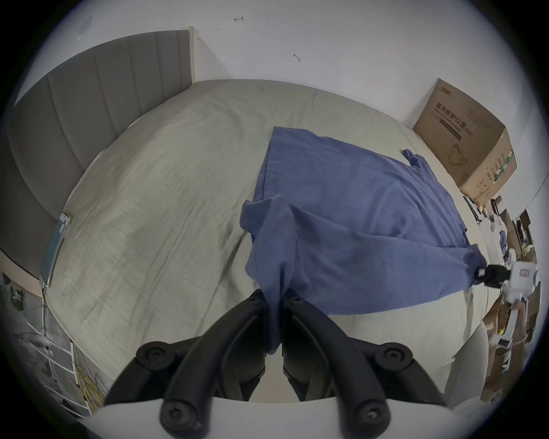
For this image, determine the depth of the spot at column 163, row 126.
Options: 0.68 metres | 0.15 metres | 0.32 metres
0.32 metres
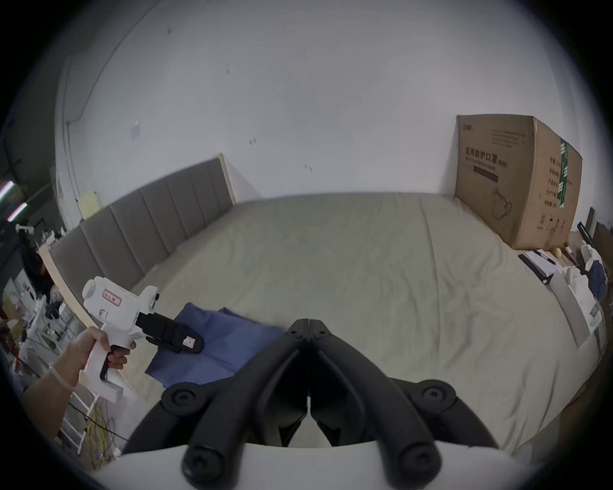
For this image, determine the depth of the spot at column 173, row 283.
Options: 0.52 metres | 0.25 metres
0.52 metres
